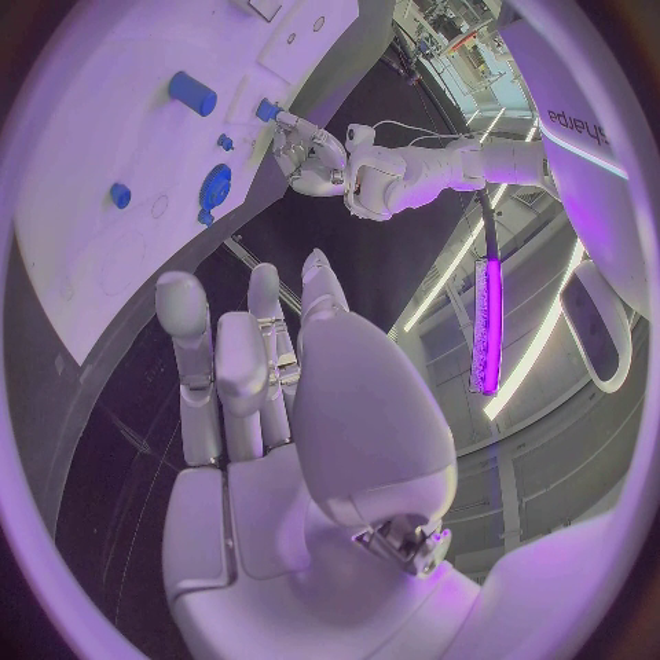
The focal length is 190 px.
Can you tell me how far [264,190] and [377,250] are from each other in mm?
895

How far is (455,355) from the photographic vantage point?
8.580 feet

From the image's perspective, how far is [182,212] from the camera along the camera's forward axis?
7.86 inches

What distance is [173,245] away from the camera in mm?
225

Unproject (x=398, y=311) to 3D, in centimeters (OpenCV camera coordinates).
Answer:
(61.3, -12.0, 147.6)

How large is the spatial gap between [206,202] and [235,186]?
0.392 feet

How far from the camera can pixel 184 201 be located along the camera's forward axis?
7.50 inches

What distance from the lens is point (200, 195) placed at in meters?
0.214

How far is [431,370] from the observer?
9.394 ft

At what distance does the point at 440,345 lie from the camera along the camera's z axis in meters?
2.728

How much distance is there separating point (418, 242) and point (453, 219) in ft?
1.159

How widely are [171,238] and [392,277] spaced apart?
1.349m

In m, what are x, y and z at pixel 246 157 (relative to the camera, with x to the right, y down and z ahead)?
(-0.143, -0.255, 0.271)

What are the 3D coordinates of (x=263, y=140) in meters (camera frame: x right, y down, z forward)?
(-0.116, -0.288, 0.275)

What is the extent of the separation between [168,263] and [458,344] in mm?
3379

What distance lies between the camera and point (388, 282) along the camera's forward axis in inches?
52.55

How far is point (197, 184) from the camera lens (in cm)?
19.5
